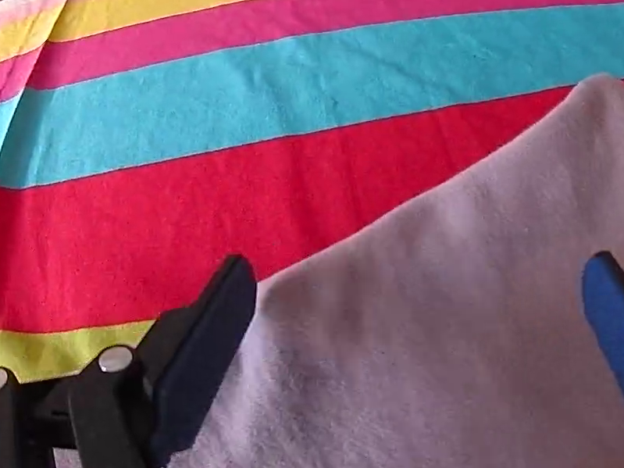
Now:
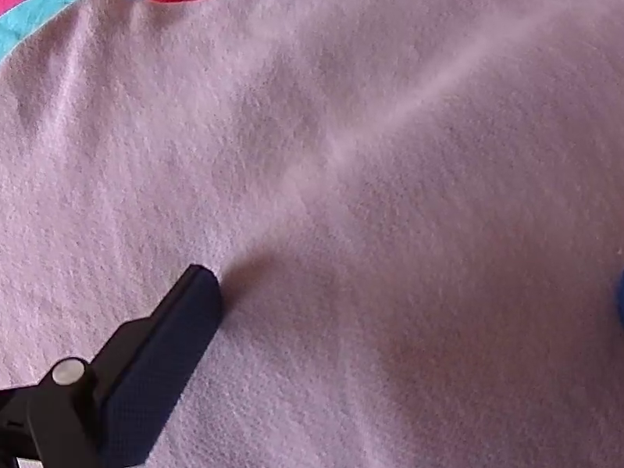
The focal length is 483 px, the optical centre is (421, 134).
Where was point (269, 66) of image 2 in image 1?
out of view
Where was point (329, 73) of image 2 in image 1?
out of view
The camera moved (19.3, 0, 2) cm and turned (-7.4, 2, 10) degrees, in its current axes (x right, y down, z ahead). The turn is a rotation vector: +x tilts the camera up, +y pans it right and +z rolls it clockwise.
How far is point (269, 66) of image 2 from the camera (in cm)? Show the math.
In image 1: out of view, so can't triangulate
Depth: about 14.7 cm
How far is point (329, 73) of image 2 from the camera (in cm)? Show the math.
In image 1: out of view, so can't triangulate
Depth: about 14.7 cm
